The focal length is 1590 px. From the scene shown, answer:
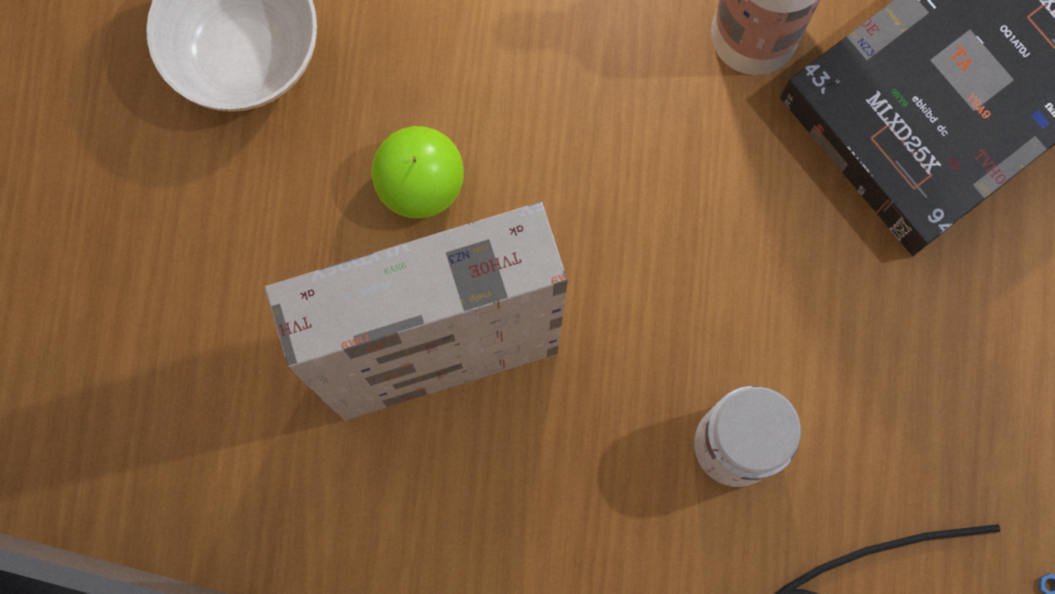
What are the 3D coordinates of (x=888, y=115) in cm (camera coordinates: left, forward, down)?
(-29.8, 131.0, -15.0)

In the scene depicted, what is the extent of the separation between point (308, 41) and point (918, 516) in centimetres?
64.3

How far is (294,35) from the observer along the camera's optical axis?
1361mm

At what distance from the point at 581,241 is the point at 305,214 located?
0.772 feet

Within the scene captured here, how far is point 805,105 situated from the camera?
4.336 feet

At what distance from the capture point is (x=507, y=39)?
137.4 cm

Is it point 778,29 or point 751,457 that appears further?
point 778,29

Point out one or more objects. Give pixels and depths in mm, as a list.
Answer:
- box (424, 313): 1005 mm
- nut (1043, 583): 1283 mm

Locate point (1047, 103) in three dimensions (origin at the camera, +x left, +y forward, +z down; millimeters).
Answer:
(-430, 1312, -160)

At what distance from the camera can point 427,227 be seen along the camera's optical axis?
4.409 ft

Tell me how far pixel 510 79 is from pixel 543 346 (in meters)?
0.25

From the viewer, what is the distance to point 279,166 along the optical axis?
1353 mm

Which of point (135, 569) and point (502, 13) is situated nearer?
point (135, 569)

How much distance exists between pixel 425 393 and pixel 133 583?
0.31 metres

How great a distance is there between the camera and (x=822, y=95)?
4.306 feet

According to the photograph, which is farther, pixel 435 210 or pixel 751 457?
pixel 435 210

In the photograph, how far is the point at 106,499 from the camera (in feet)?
4.27

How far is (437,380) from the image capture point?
1.26m
